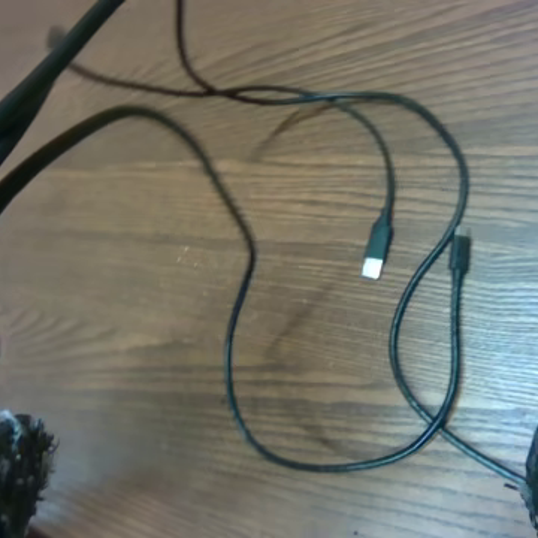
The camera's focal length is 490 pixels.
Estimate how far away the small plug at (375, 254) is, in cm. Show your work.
Actual size: about 4.7 cm
Opposite edges: (369, 278), (387, 213)
Size in the image = sqrt((387 - 369)^2 + (278 - 213)^2) = 67 px
Distance from the camera = focal length * actual size / size in the image = 490 * 4.7 / 67 = 34.4 cm
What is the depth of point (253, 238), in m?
0.394
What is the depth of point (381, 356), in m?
0.318
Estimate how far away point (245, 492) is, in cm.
33.7
